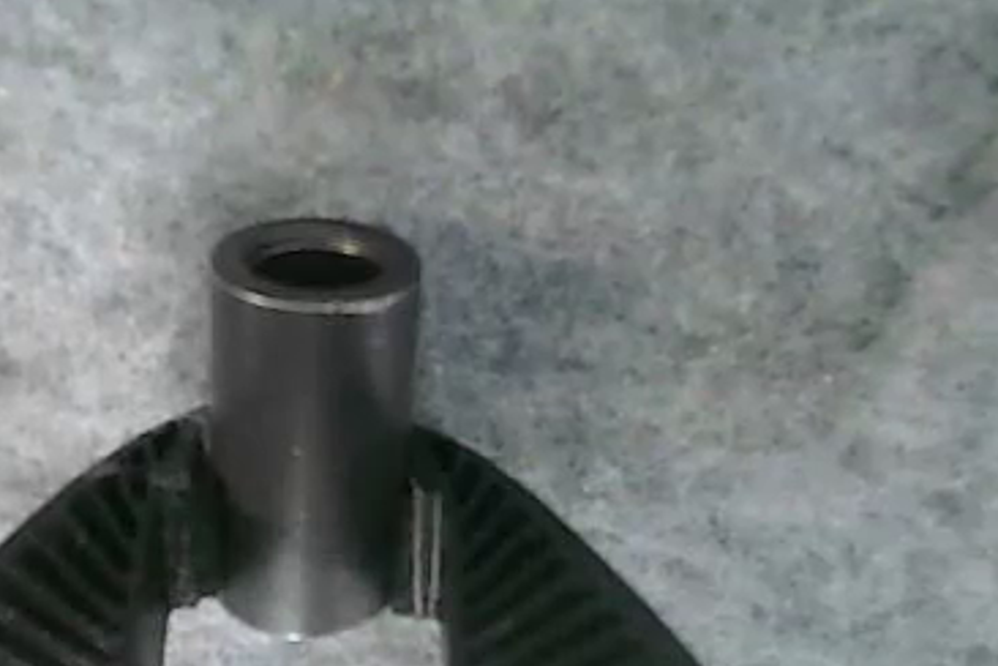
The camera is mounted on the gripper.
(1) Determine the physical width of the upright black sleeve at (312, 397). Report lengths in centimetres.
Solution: That'd be about 1.8 centimetres.
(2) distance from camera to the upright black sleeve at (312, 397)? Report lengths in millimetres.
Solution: Estimated at 102 millimetres.
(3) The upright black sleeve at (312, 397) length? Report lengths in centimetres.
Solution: About 3.8 centimetres.
